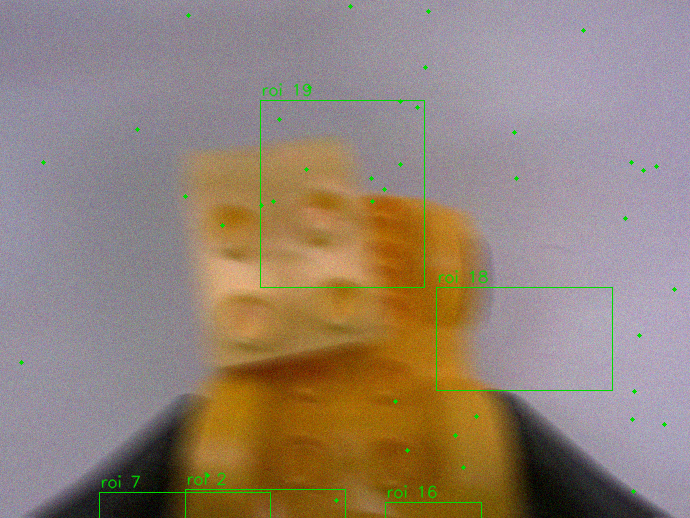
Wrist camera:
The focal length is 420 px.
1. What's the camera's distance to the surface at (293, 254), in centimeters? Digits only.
8.1
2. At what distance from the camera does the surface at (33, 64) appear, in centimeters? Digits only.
18.7
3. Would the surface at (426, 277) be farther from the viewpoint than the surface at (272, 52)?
No
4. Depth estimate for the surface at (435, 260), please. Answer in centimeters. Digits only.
9.6
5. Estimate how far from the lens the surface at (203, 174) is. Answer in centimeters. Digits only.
8.4
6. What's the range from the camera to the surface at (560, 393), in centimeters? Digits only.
10.6
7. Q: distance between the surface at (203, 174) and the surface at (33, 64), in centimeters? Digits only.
16.6
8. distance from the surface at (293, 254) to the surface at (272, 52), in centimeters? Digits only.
15.0
